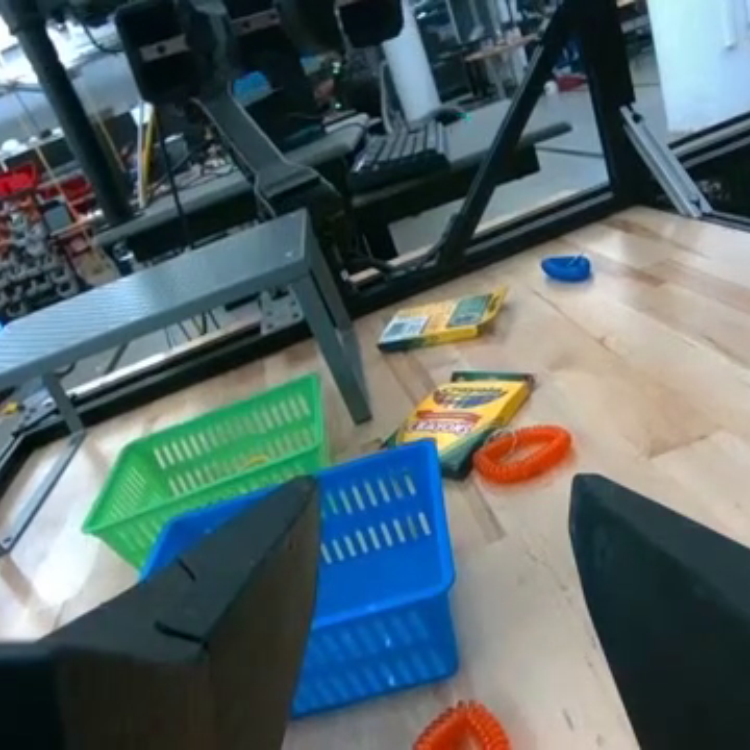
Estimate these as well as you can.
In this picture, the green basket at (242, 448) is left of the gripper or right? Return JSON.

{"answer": "left"}

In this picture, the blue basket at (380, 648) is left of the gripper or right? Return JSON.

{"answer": "left"}

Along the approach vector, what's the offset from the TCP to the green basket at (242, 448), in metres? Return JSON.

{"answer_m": 0.35}

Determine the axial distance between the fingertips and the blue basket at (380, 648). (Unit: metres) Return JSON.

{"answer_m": 0.12}

